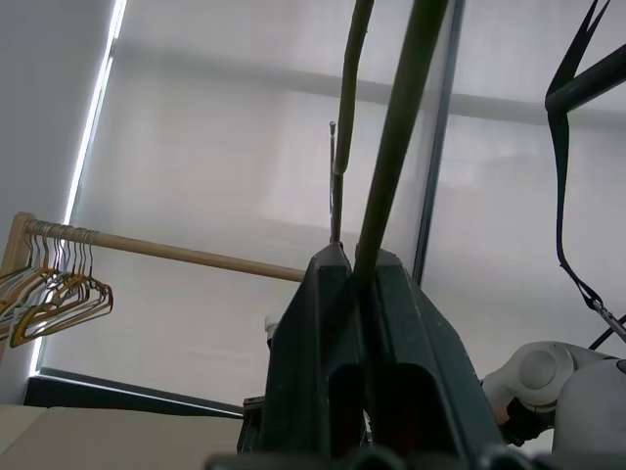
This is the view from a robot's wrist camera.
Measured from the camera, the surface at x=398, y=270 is 7.4 centimetres away.
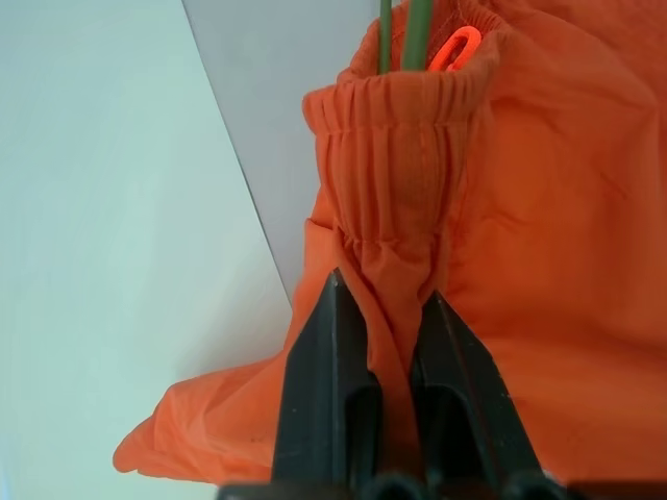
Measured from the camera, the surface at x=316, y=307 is 7.1 centimetres away.
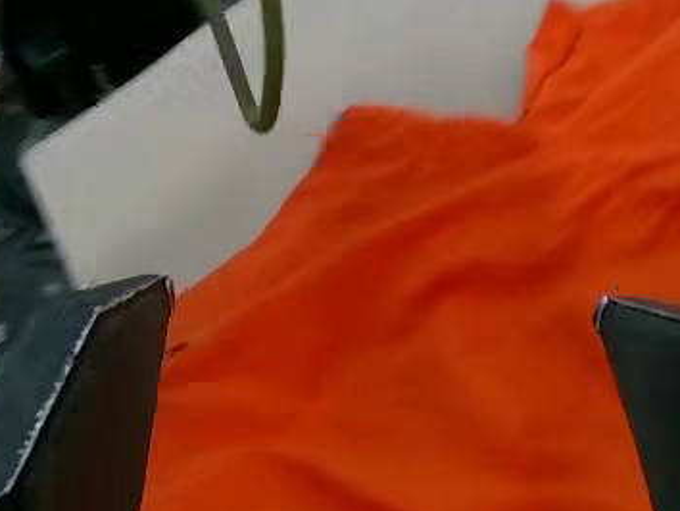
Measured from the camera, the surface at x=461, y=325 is 27.4 centimetres away.
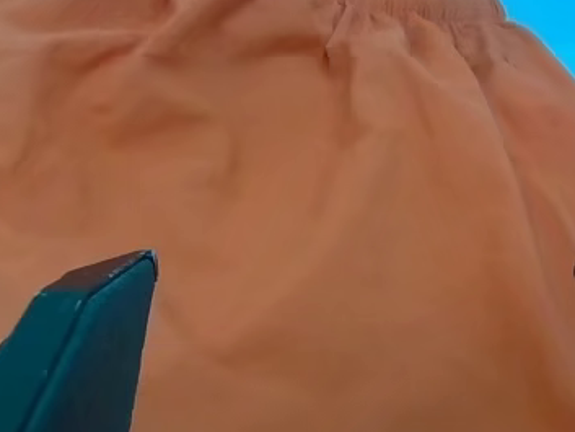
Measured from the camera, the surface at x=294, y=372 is 16.9 centimetres away.
